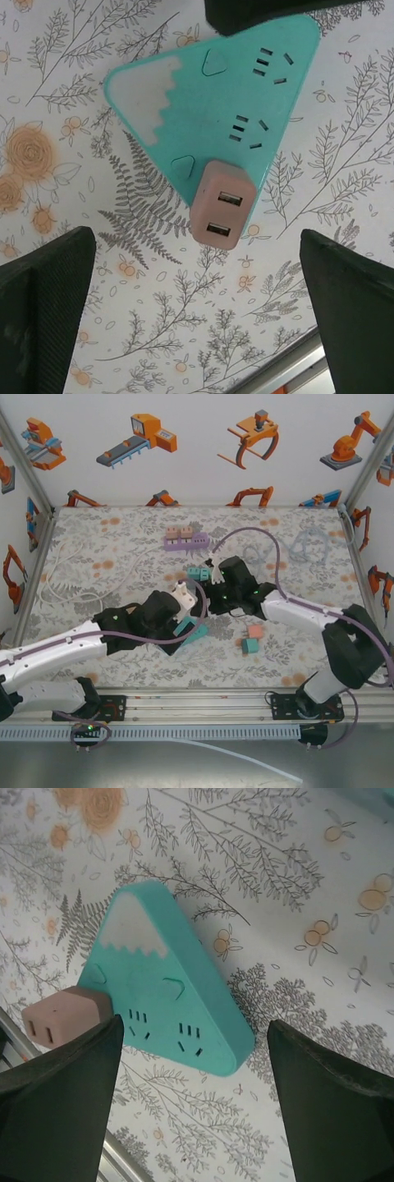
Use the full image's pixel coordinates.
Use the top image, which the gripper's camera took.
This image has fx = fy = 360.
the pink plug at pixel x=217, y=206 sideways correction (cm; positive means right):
1.1
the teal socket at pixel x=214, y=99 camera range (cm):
21.9
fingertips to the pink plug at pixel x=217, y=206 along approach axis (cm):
3.3
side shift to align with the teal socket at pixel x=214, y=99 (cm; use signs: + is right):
1.1
